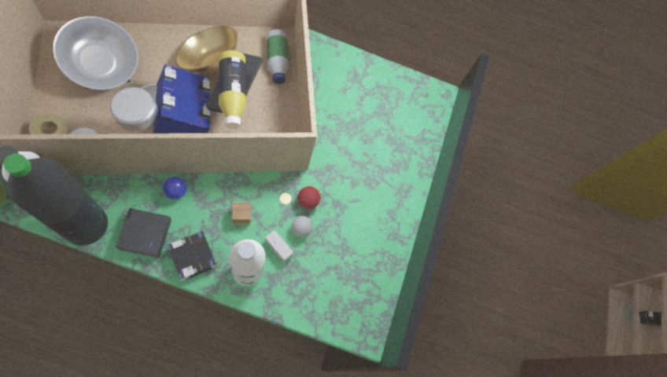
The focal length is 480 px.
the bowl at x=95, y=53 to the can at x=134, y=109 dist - 25.4 cm
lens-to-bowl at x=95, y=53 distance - 108.0 cm
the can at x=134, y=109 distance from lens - 93.6 cm
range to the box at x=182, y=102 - 98.8 cm
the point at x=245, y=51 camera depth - 117.7 cm
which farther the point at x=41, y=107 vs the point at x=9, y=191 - The point at x=41, y=107
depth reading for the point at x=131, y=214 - 97.0 cm
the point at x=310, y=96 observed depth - 96.7 cm
